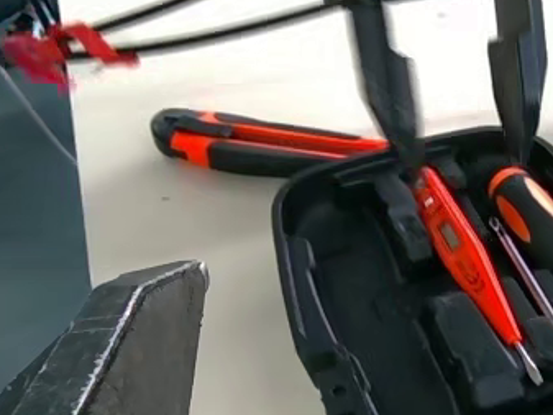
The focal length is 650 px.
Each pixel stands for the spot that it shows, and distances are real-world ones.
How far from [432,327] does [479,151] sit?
108mm

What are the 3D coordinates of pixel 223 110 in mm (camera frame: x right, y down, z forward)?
(-30, -57, 405)

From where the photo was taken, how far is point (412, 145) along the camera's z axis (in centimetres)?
26.1

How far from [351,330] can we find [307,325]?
0.020 metres

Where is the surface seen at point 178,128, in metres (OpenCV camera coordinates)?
(-0.052, -0.041, 0.363)

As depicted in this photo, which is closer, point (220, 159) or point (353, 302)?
point (353, 302)

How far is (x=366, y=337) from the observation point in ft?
0.823

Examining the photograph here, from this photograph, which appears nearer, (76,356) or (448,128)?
(76,356)

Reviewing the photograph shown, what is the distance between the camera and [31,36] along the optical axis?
1.117ft

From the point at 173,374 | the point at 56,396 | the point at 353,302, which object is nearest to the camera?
the point at 56,396

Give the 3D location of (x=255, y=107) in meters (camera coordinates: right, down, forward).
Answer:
(-0.012, -0.059, 0.403)

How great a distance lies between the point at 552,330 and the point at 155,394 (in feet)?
0.642

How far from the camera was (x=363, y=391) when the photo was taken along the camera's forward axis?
220mm

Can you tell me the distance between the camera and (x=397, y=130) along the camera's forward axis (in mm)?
257

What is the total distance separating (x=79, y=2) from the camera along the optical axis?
1.754 ft

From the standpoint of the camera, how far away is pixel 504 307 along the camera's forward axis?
0.787 feet

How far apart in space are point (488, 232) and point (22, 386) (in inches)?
9.71

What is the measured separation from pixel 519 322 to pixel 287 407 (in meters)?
0.095

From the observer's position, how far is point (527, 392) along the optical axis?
21.8 cm

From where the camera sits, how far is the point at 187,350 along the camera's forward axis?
0.308ft

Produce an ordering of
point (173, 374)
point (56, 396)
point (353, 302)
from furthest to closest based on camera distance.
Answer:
1. point (353, 302)
2. point (173, 374)
3. point (56, 396)

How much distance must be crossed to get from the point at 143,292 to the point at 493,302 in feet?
0.635
